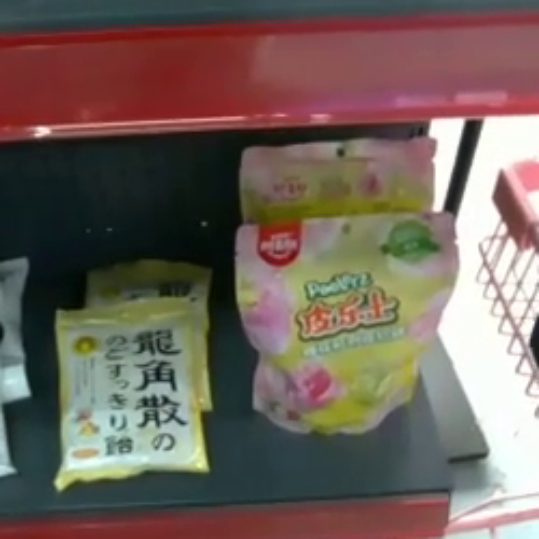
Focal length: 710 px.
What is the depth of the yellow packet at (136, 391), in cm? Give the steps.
Real span ≈ 12.1 cm
Endpoints: (62, 398), (193, 387)
Span in the image = √((193 - 62)² + (398 - 387)²) = 131 px
Distance = focal length × real span / span in the image = 710 × 12.1 / 131 = 65.6 cm
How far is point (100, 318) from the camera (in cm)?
68.9
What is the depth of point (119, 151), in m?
0.693
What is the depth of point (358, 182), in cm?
59.9
